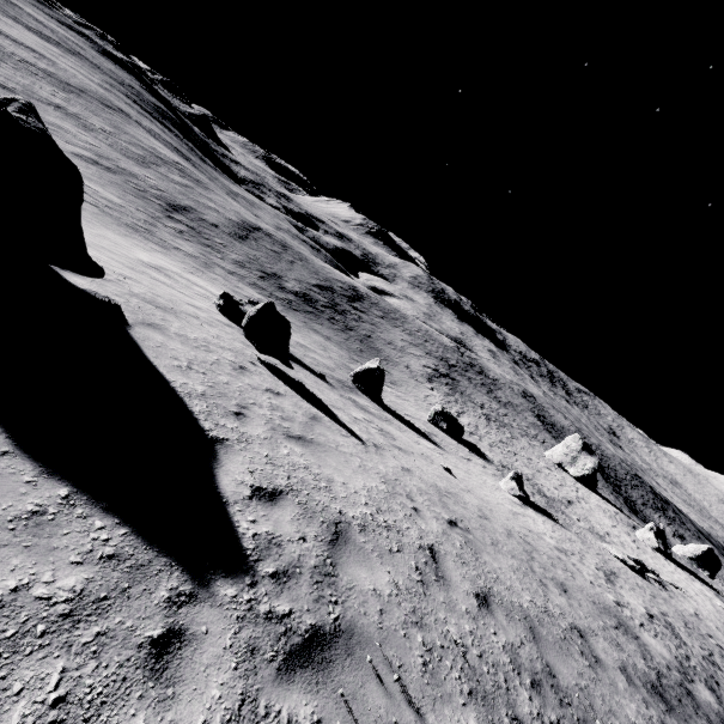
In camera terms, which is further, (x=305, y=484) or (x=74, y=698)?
(x=305, y=484)

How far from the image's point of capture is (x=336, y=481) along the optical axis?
22.2 feet

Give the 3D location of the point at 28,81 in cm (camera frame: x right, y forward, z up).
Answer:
(-4118, 4694, 3452)

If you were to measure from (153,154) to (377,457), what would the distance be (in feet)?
207

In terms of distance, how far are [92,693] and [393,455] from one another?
8993 millimetres

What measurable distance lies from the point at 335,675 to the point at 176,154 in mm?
96143

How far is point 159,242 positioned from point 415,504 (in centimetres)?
2500

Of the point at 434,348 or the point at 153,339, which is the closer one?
the point at 153,339

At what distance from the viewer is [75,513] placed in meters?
3.22

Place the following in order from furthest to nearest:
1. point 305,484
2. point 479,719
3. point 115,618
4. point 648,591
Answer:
point 648,591 > point 305,484 > point 479,719 > point 115,618

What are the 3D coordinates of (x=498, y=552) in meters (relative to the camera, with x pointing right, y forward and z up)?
(3.24, 9.10, -4.51)

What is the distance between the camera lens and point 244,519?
14.5ft

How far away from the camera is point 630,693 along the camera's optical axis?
7030 millimetres

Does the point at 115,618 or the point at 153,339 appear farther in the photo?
the point at 153,339

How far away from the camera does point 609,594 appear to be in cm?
1300

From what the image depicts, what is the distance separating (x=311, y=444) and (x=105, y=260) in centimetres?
1011

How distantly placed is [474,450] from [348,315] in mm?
27248

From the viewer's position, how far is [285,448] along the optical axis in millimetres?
6684

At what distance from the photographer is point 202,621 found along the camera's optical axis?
123 inches

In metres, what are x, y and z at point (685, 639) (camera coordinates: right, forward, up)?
(11.62, 13.86, -9.99)

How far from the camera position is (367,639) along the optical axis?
404 centimetres

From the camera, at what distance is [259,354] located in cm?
1282

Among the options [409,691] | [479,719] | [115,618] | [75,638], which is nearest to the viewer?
[75,638]
